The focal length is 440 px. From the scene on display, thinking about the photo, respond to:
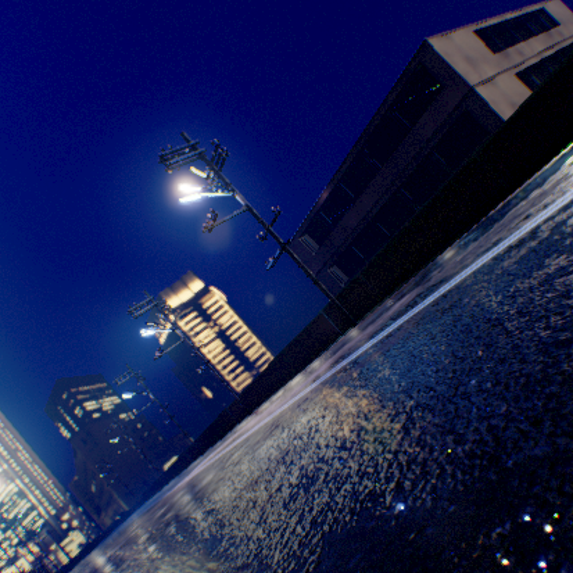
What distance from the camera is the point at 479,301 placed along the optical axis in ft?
7.86

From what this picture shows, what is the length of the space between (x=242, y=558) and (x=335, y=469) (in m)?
0.48

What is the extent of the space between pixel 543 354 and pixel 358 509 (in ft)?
2.09

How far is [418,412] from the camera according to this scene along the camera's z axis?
1.50m

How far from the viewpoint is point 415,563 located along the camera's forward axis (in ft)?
2.44

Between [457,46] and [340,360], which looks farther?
[457,46]

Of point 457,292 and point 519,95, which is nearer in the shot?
point 457,292

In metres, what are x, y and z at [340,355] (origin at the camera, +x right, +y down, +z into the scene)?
(0.96, 1.26, 7.74)

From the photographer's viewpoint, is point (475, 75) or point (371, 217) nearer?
point (475, 75)

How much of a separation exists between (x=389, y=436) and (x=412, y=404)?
7.4 inches

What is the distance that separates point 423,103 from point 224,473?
71.4ft

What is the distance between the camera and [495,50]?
86.6 ft

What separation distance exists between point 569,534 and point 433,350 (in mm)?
1696

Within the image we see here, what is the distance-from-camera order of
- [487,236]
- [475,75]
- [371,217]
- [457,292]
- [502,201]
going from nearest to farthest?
[457,292], [487,236], [502,201], [475,75], [371,217]

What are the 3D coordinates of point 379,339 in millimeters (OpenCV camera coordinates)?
(1036, 611, 4899)

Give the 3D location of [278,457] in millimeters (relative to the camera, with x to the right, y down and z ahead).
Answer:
(-60, 1233, 3073)

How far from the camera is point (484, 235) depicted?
6.23 metres

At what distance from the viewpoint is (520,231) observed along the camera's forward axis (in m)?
3.64

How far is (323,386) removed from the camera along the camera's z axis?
16.8 ft

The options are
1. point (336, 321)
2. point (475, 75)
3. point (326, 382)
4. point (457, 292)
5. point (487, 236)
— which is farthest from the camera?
point (475, 75)

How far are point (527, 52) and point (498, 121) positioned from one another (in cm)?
846

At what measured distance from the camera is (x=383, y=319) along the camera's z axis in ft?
23.7

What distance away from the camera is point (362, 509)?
113 centimetres
